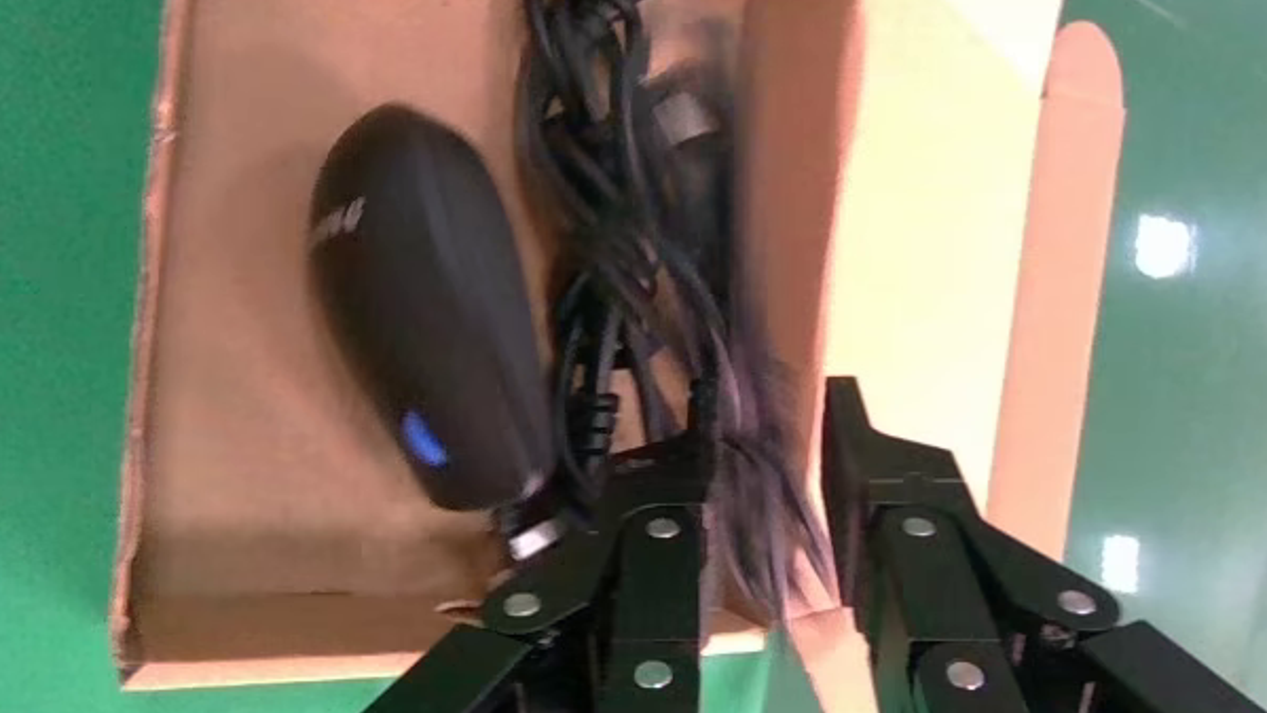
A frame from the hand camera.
**Can the hand, opened 0.06 meters, get around the black mouse at (415, 246)? (Y/N)**
Y

**what is distance of the black mouse at (415, 246) to the camera**
0.218 meters

**What's the real length of the black mouse at (415, 246), longest dimension?**
0.101 meters

**How much distance separates the camera from the box at (297, 574)?**
0.254 meters

